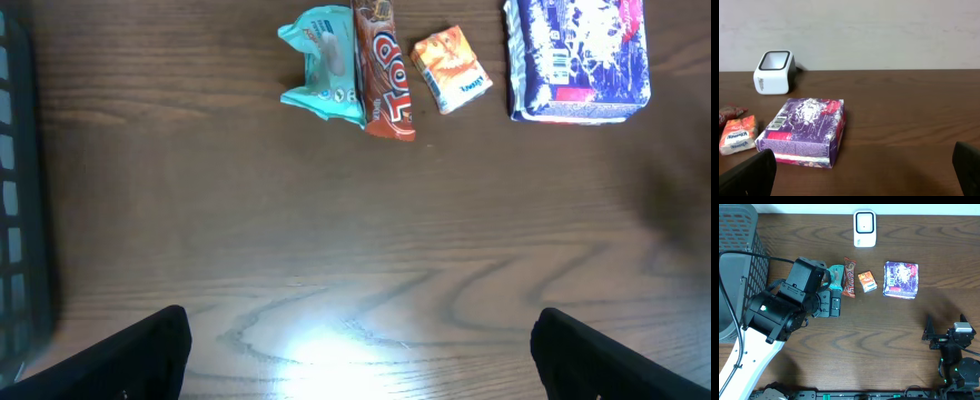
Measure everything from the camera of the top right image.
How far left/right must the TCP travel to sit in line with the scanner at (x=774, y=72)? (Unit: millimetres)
Left by 220 millimetres
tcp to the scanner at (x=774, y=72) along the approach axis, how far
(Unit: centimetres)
35.9 centimetres
